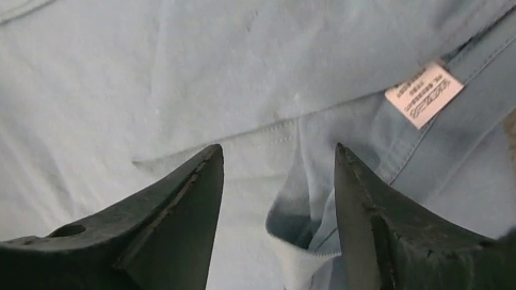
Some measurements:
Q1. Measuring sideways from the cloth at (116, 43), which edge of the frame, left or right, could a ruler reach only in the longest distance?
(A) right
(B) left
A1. A

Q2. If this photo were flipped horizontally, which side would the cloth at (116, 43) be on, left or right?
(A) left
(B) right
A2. B

